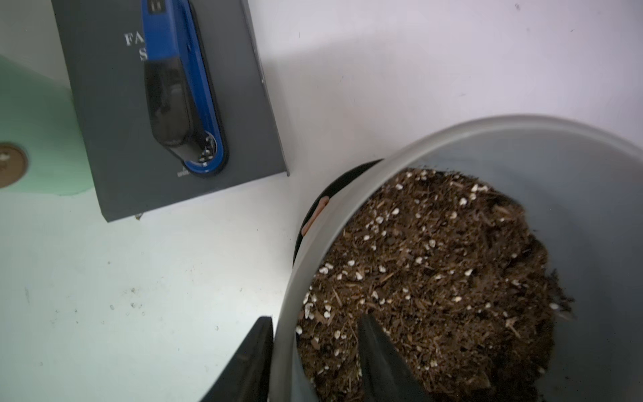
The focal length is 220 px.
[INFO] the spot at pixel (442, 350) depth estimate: 151 mm.
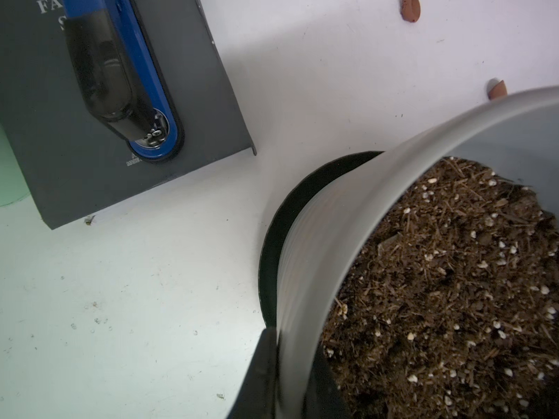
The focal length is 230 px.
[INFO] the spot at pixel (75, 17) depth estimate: 139 mm.
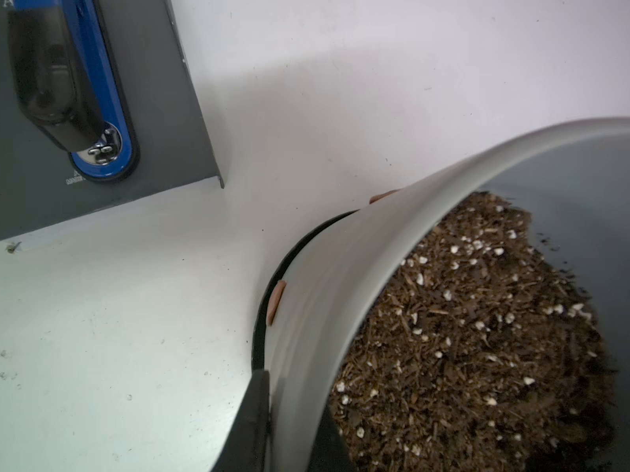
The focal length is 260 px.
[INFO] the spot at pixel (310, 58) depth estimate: 250 mm.
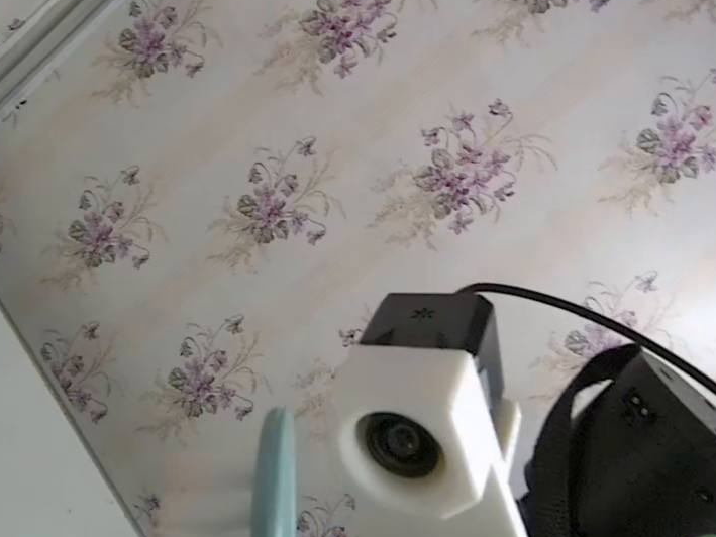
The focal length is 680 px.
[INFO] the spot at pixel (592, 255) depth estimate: 774 mm.
